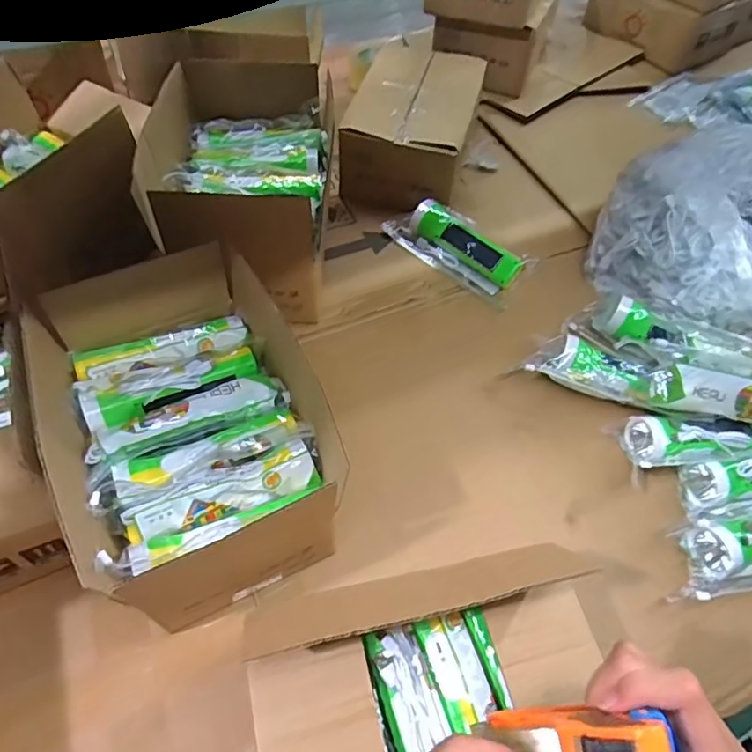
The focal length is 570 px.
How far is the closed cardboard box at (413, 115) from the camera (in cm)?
92.5
